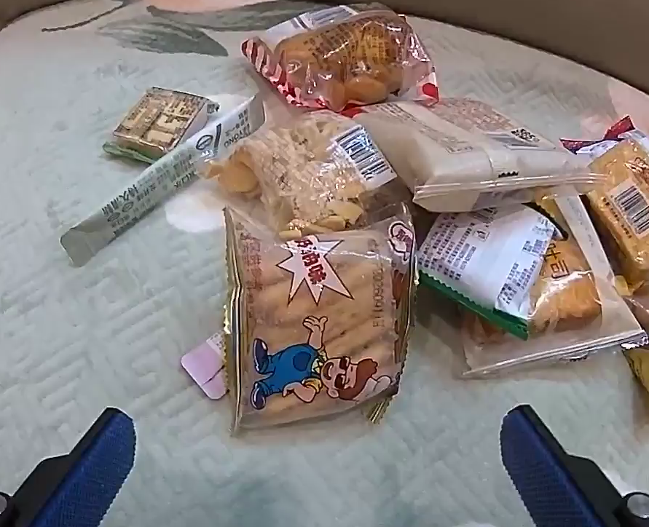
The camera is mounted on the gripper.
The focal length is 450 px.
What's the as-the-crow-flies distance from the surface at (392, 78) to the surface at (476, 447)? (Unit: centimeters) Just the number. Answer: 20.3
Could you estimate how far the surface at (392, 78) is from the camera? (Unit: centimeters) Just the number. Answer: 24.6
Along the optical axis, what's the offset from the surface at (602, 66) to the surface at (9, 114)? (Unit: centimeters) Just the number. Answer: -8.1
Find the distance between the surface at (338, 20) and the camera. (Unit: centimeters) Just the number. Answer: 24.3
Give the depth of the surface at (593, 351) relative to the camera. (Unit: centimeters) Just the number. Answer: 19.3
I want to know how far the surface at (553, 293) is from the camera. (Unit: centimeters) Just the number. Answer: 19.3
